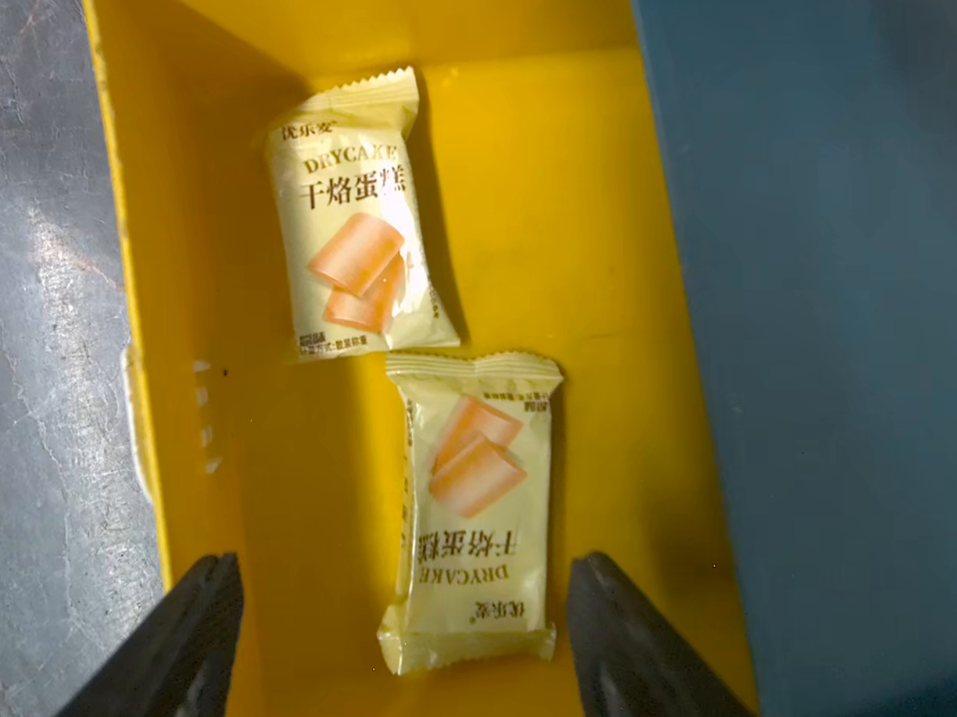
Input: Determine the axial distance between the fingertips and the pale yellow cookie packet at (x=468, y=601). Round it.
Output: 0.04 metres
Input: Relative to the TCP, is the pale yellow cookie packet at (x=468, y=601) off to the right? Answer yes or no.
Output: Yes
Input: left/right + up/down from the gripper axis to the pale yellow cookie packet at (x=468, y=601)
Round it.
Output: 0.02 metres right, then 0.06 metres down
